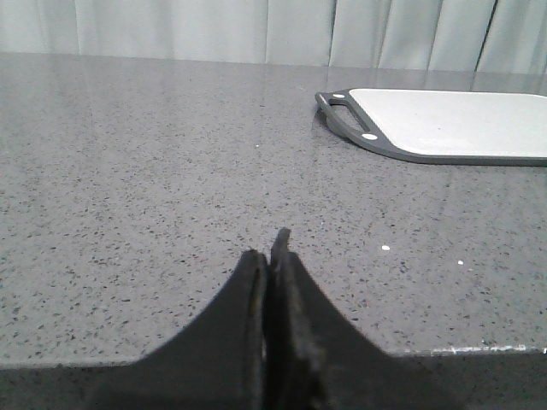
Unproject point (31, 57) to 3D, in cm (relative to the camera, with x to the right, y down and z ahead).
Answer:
(-38.9, -20.6, 67.7)

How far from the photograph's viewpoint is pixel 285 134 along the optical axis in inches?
16.92

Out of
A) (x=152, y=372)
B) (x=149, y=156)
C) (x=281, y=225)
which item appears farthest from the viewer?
(x=149, y=156)

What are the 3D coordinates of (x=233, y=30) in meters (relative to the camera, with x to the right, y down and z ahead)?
(-0.069, -0.266, 0.718)

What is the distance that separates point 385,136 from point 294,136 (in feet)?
0.300

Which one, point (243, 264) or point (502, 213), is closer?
point (243, 264)

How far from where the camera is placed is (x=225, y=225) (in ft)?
0.892

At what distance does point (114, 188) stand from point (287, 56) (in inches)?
20.15

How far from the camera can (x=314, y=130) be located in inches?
17.53

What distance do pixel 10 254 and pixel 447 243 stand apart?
0.847ft

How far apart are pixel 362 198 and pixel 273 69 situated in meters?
0.451

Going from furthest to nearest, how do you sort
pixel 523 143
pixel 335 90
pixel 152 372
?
pixel 335 90
pixel 523 143
pixel 152 372

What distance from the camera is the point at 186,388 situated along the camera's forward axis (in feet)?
0.187

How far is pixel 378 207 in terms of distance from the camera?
0.997 ft

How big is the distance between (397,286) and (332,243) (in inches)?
1.94

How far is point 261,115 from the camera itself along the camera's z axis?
48.0cm

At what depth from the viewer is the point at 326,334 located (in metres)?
0.077

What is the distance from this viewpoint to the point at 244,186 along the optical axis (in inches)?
12.67

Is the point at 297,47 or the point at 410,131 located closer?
the point at 410,131

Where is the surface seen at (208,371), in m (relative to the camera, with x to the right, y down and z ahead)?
(-0.010, 0.028, 0.063)

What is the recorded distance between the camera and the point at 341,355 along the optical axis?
69 millimetres

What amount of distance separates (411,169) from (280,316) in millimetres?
300

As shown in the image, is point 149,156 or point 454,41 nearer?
point 149,156
